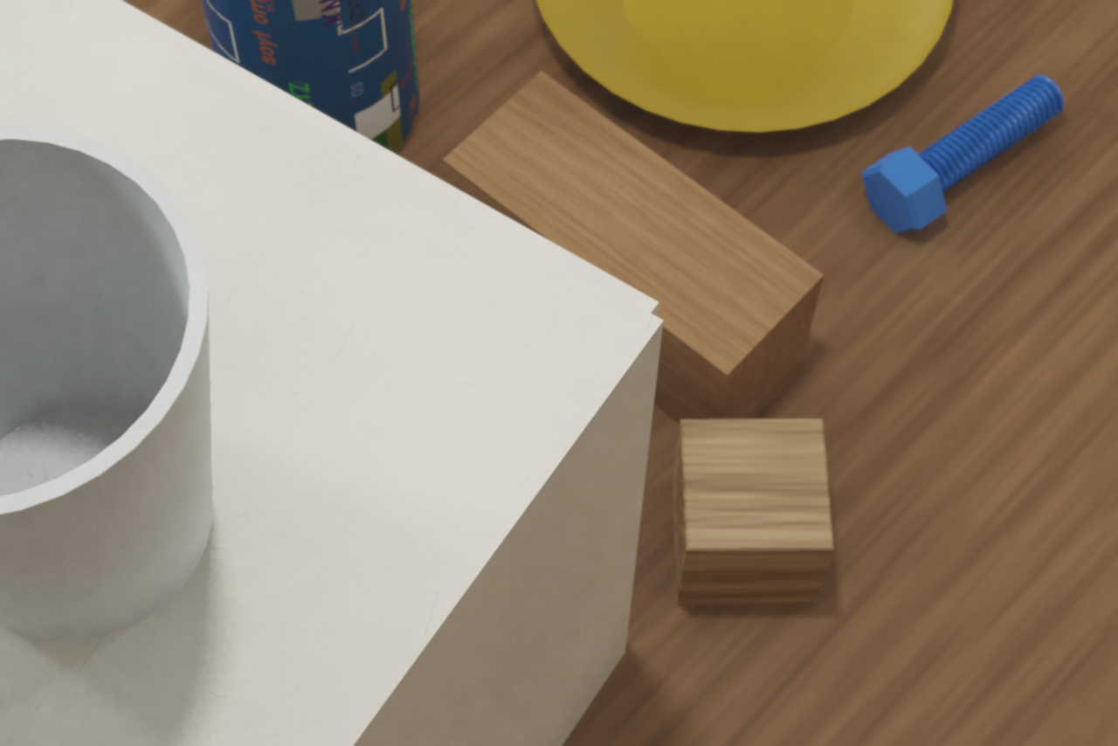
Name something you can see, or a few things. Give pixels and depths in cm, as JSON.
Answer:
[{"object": "block", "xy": [648, 244], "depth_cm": 59.4}]

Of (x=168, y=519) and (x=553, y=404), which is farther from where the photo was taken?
(x=553, y=404)

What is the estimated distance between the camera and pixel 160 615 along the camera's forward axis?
0.378 m

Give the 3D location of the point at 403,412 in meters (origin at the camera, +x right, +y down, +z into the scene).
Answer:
(-0.032, 0.008, 0.400)

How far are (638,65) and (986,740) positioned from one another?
0.257 metres

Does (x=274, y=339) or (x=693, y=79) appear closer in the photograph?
(x=274, y=339)

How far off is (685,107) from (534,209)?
0.289ft

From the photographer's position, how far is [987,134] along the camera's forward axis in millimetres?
654

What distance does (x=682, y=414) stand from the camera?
61.5cm

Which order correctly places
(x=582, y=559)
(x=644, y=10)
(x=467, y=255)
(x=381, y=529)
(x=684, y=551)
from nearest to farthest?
1. (x=381, y=529)
2. (x=467, y=255)
3. (x=582, y=559)
4. (x=684, y=551)
5. (x=644, y=10)

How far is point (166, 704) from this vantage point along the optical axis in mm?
370

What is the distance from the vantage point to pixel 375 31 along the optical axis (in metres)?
0.605

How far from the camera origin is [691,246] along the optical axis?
23.39 inches

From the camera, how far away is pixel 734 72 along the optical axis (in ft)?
2.244

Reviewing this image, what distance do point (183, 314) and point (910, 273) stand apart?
0.361m

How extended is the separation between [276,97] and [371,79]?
0.188 meters

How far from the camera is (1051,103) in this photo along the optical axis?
662 millimetres

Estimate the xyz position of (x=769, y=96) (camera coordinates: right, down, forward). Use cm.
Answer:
(7.3, -9.5, 67.1)
